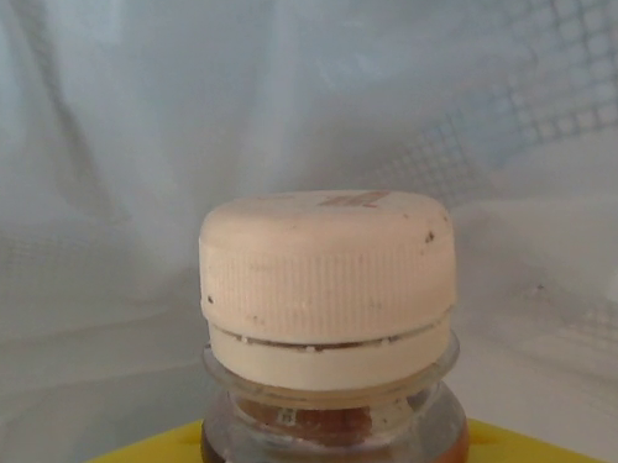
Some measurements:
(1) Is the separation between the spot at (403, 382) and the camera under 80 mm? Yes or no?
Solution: yes
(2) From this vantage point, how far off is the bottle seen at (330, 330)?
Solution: 59 mm
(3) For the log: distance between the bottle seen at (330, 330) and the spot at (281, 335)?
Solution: 6 mm
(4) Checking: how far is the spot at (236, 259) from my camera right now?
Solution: 61 mm
